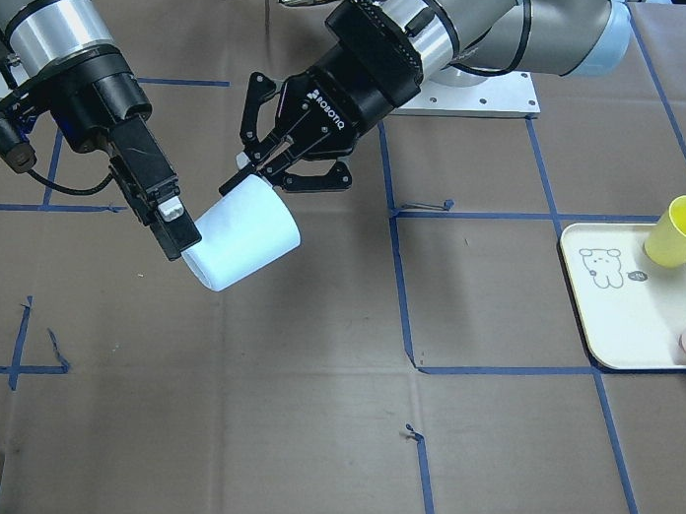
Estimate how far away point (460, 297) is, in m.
0.921
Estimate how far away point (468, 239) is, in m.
0.972
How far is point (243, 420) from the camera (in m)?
0.824
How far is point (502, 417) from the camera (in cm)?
84.1
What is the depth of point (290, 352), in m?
0.871
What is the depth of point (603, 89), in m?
1.130
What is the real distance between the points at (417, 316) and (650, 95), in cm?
60.4
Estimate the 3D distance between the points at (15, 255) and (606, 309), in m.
0.796
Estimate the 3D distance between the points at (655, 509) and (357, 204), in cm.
53.0
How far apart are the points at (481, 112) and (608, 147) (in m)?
0.200
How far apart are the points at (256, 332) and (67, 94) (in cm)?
43.2
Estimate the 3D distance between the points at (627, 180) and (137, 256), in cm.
73.5
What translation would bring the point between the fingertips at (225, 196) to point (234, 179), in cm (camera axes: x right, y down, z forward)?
0.8, -1.3, -1.1
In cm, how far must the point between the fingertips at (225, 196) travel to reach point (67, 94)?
15.2
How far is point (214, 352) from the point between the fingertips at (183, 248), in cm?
31.5
